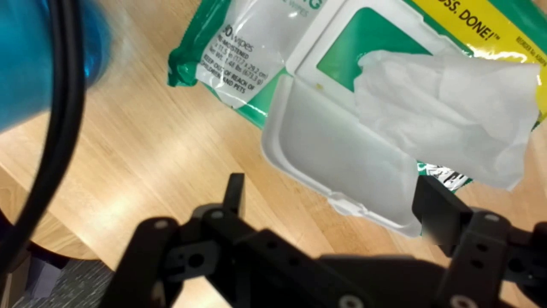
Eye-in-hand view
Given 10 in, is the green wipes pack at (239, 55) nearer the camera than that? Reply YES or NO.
YES
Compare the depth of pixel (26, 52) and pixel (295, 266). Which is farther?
Pixel (26, 52)
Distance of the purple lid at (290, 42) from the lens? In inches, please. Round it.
I can't spot any purple lid.
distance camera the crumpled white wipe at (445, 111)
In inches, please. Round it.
Approx. 6 in
